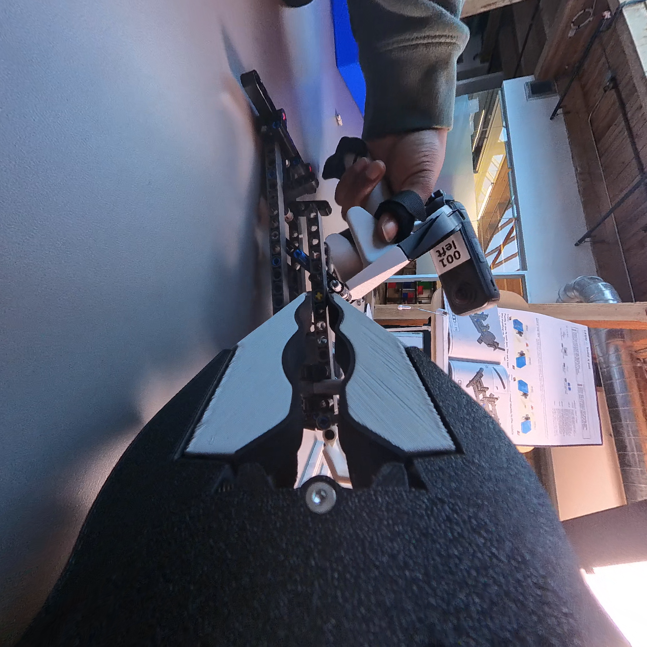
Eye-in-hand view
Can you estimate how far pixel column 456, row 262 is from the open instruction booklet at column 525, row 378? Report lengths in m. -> Approximately 0.465 meters
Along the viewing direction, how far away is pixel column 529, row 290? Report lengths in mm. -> Approximately 3707 millimeters
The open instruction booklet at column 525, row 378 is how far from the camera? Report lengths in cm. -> Approximately 57.8 centimeters
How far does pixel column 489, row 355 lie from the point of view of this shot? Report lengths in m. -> Approximately 0.562 meters
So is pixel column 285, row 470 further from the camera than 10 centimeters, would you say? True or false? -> True
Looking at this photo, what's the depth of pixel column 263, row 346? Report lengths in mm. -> Approximately 97 millimeters
